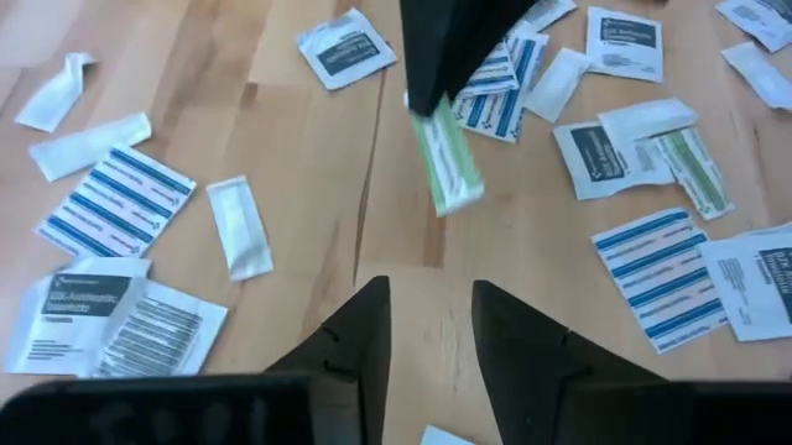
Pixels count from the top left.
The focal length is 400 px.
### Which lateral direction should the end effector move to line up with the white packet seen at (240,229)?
Left

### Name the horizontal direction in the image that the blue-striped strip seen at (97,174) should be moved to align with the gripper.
Right

